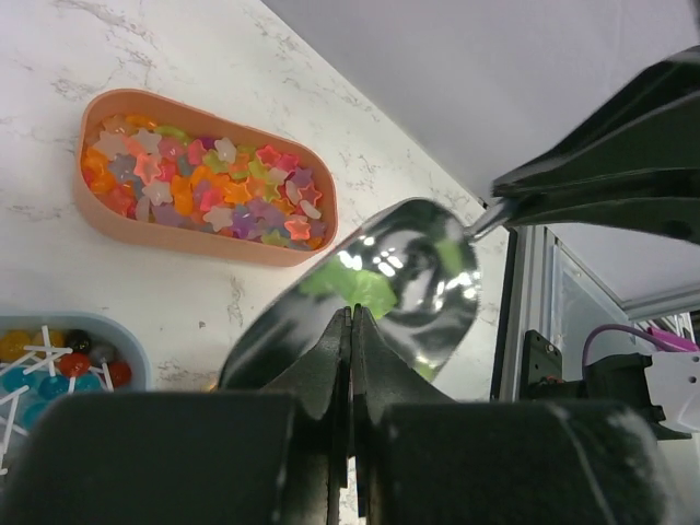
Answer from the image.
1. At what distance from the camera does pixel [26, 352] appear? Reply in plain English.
From where the picture was taken, pixel [26, 352] is about 23.0 centimetres away.
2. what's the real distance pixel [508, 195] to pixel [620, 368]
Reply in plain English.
The actual distance between pixel [508, 195] and pixel [620, 368] is close to 32.1 centimetres.
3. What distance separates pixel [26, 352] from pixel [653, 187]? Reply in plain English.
The distance of pixel [26, 352] from pixel [653, 187] is about 29.8 centimetres.
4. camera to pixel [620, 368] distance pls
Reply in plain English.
The camera is separated from pixel [620, 368] by 41.3 centimetres.
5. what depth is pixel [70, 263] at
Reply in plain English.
The image puts pixel [70, 263] at a depth of 27.0 centimetres.
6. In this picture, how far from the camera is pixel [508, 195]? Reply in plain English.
The camera's distance to pixel [508, 195] comes out to 18.9 centimetres.
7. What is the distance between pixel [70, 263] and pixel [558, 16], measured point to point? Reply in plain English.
As the crow flies, pixel [70, 263] to pixel [558, 16] is 50.6 centimetres.
